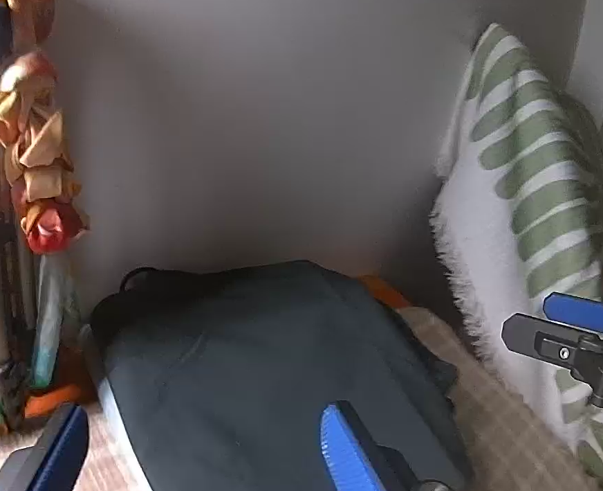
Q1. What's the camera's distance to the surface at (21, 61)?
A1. 17.6cm

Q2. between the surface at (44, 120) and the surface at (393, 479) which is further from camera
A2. The surface at (44, 120)

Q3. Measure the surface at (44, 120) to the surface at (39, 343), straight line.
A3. 15.6cm

